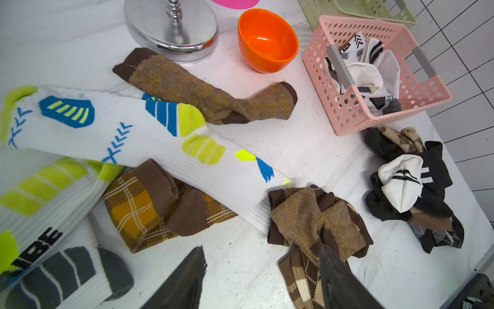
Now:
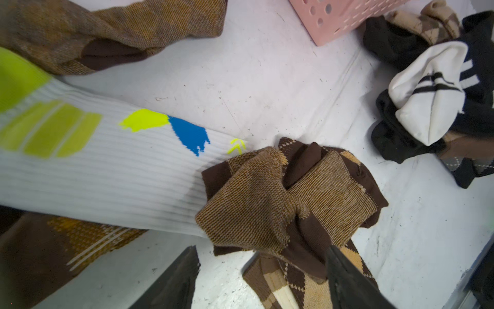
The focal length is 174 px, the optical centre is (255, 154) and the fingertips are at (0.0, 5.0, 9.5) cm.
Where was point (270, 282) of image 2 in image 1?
[295, 273]
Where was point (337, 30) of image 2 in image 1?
[350, 131]
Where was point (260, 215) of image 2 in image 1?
[302, 222]
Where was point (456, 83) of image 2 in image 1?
[418, 178]
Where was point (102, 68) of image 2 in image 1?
[226, 123]
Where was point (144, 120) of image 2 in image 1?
[244, 155]
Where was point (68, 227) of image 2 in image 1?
[208, 201]
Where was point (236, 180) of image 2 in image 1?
[292, 199]
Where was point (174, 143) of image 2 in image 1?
[257, 172]
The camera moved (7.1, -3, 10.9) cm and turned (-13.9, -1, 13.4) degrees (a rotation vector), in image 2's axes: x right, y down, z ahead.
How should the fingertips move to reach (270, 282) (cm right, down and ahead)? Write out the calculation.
In image 1: (295, 273)
Lens distortion: small
Without the rotation = (295, 273) rotated by (13.9, 1, -13.4) degrees = (313, 209)
Parallax in y = 209 - 282 = -73 px
Pixels from centre = 209 - 154 = 55 px
Depth = (focal length * move down - pixels from centre * move ahead) / parallax = (174 * (-3) - 55 * 10.9) / (-73) = (-522 - 599.5) / (-73) = -1121.5 / (-73) = 15.4 cm
Right of the camera ≈ 1.3 cm
Down from the camera ≈ 10.6 cm
From the fingertips = (right, down, depth) - fingertips = (1.3, 10.6, 15.4) - (0.0, 5.0, 9.5) = (1.3, 5.6, 5.9) cm
Is that point where the fingertips would close? no
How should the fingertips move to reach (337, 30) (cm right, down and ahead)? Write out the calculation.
In image 1: (350, 131)
Lens distortion: small, but non-square pixels can throw off triangulation
Depth ≈ 18.9 cm
Right of the camera ≈ 8.9 cm
Down from the camera ≈ -12.7 cm
From the fingertips = (right, down, depth) - fingertips = (8.9, -12.7, 18.9) - (0.0, 5.0, 9.5) = (8.9, -17.7, 9.4) cm
Is that point where the fingertips would close? no
